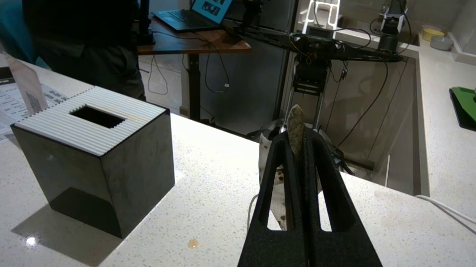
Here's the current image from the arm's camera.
the black tissue box at column 96, row 162, width
Answer: 7.7 inches.
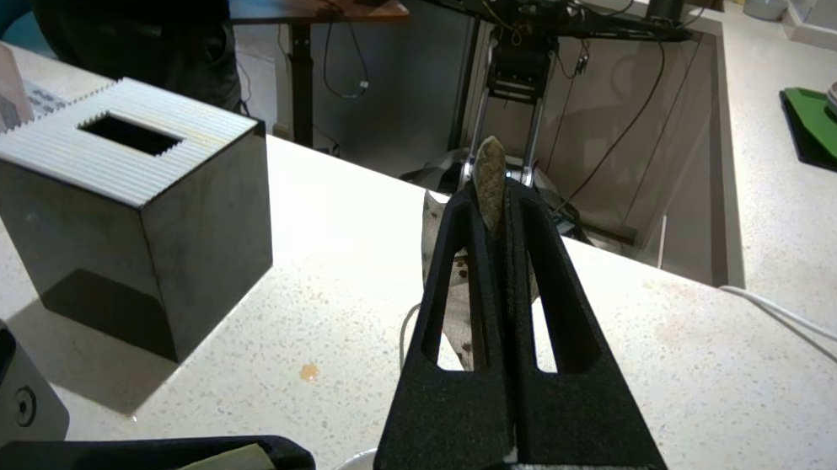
the black cube tissue box at column 127, row 209, width
Answer: 7.8 inches.
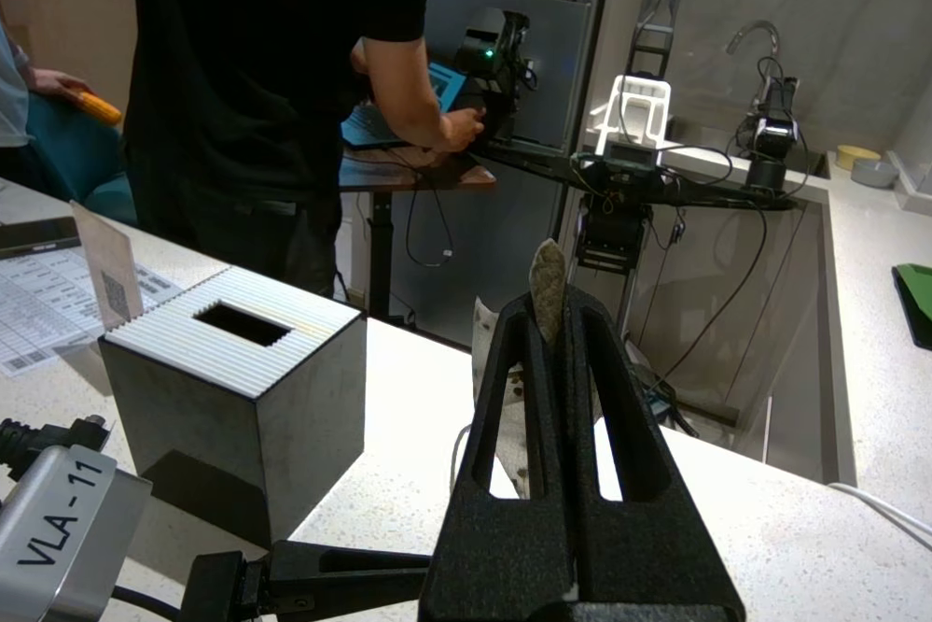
the tissue box at column 230, row 404, width
Answer: 8.6 inches.
